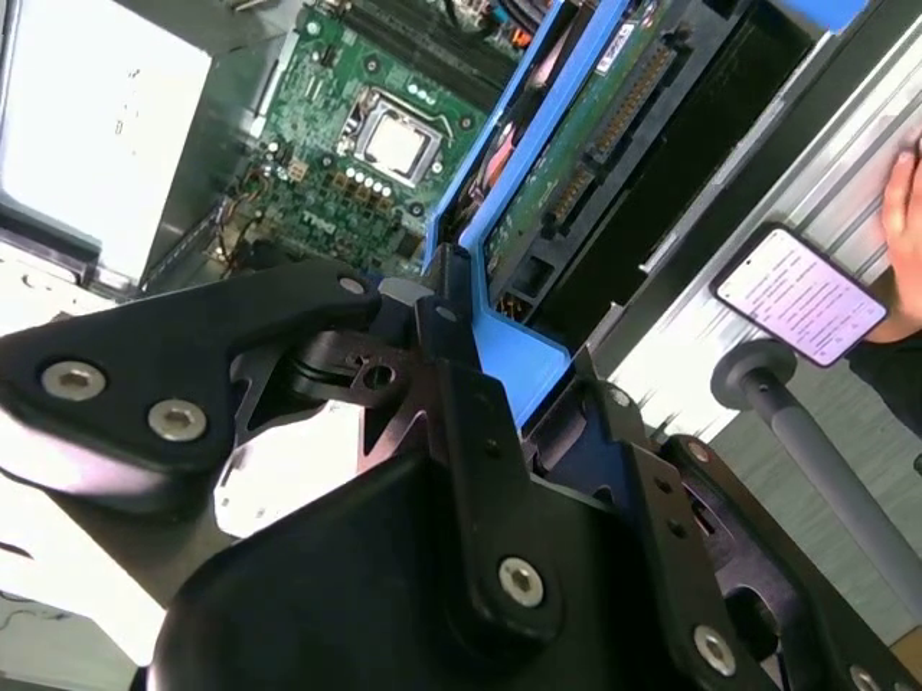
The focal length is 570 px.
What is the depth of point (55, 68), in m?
0.25
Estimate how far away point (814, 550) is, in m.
2.03
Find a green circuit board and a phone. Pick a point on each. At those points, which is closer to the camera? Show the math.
Green circuit board: at (363, 147), depth ≈ 40.8 cm
Phone: at (780, 281), depth ≈ 48.6 cm
Compare the depths: 40.8 < 48.6
Closer: green circuit board
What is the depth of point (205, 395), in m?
0.07
